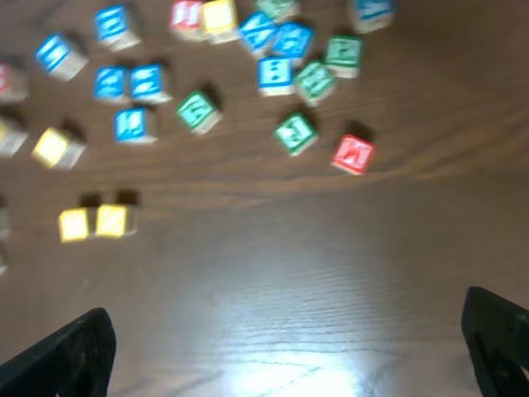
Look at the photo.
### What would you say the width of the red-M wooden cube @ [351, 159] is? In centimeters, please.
3.1 centimeters

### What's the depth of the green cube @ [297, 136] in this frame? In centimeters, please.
34.8 centimeters

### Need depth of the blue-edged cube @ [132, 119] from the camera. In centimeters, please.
37.0 centimeters

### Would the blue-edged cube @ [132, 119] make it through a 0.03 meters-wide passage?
no

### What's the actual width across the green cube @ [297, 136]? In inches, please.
1.3 inches

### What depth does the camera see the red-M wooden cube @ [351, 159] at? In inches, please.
13.4 inches

